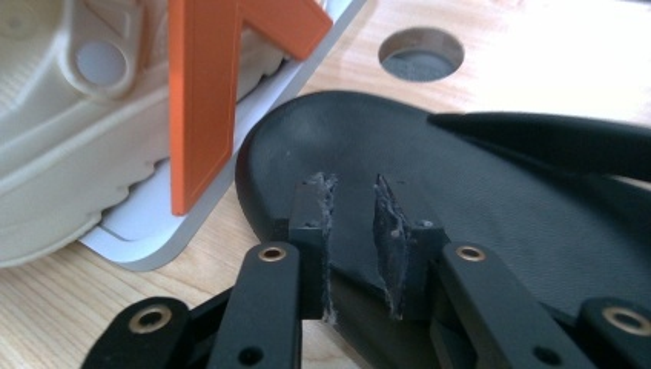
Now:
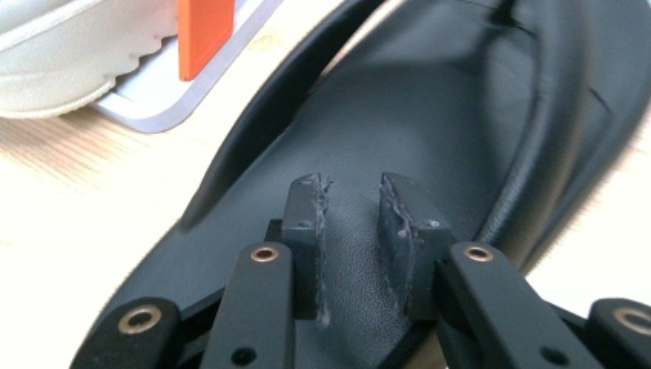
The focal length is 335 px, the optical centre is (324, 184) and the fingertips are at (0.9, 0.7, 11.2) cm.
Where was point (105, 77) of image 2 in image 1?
[88, 215]
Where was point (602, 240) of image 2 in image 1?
out of view
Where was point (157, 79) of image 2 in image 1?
[148, 210]
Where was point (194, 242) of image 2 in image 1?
out of view
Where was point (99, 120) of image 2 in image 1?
[82, 251]
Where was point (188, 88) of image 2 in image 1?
[180, 223]
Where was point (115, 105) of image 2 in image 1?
[100, 243]
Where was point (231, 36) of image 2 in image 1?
[229, 159]
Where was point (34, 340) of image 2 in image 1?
out of view
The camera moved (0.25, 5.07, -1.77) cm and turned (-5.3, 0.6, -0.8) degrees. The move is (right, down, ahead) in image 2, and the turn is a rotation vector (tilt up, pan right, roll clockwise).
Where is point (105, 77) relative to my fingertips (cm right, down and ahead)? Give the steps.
In image 1: (88, 215)
Lens distortion: small
Corrected for the turn = (88, 215) rotated by (5.3, -0.6, 0.8) degrees = (83, 181)
Shift in y = 181 - 77 = 104 px
Pixels from centre = 181 - 184 = -3 px
Depth = (focal length · move down - pixels from centre · move ahead) / shift = (335 · 5.07 - (-3) · (-1.77)) / 104 = (1698.45 - 5.31) / 104 = 1693.14 / 104 = 16.3 cm
Right of the camera = (x - centre x) · depth / focal length = (105 - 324) · 16.3 / 335 = -10.7 cm
Down from the camera = (y - centre y) · depth / focal length = (77 - 184) · 16.3 / 335 = -5.2 cm
From the fingertips = (right, down, depth) - fingertips = (-10.7, -5.2, 16.3) - (0.9, 0.7, 11.2) = (-11.6, -5.9, 5.1) cm
Between the fingers? no
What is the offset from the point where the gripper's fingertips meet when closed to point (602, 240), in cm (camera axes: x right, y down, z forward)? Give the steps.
In image 1: out of view, so can't triangulate
Depth by eye ≈ 12.3 cm
Right of the camera = (x - centre x) · depth / focal length = (602 - 324) · 12.3 / 335 = 10.2 cm
Down from the camera = (y - centre y) · depth / focal length = (240 - 184) · 12.3 / 335 = 2.1 cm
From the fingertips = (right, down, depth) - fingertips = (10.2, 2.1, 12.3) - (0.9, 0.7, 11.2) = (9.3, 1.4, 1.1) cm
Between the fingers? no
